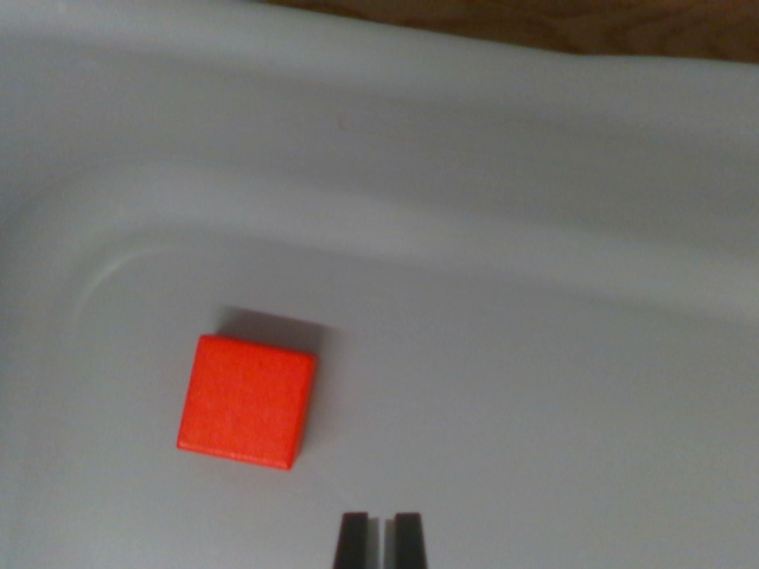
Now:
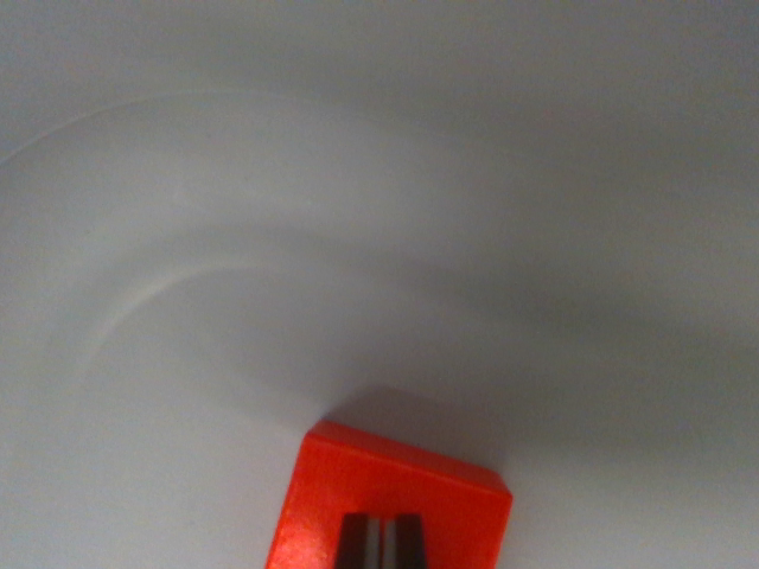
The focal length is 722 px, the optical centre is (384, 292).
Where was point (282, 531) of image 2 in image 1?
[190, 389]
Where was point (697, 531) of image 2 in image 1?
[428, 374]
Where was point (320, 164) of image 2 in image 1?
[197, 190]
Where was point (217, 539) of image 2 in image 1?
[161, 408]
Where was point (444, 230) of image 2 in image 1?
[271, 221]
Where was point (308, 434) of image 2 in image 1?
[200, 337]
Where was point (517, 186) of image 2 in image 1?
[309, 193]
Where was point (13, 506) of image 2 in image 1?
[41, 402]
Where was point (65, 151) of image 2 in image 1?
[52, 197]
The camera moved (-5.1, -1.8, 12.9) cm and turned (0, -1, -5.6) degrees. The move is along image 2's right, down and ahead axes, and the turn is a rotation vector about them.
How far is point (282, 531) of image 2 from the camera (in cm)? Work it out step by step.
Same point in image 1: (190, 389)
Lens distortion: small
Corrected for the turn = (190, 389) rotated by (0, 1, 5.6) degrees = (195, 370)
Parallax in y = 370 - 531 = -161 px
Pixels from centre = 370 - 292 = 78 px
Depth = (focal length * move down - pixels from centre * move ahead) / parallax = (722 * (-1.8) - 78 * 12.9) / (-161) = (-1299.6 - 1006.2) / (-161) = -2305.8 / (-161) = 14.3 cm
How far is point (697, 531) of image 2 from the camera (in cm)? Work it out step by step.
Same point in image 1: (428, 374)
Lens distortion: small
Corrected for the turn = (428, 374) rotated by (0, 1, 5.6) degrees = (432, 379)
Parallax in x = 432 - 697 = -265 px
Pixels from centre = 432 - 384 = 48 px
Depth = (focal length * move right - pixels from centre * move ahead) / parallax = (722 * (-5.1) - 48 * 12.9) / (-265) = (-3682.2 - 619.2) / (-265) = -4301.4 / (-265) = 16.2 cm
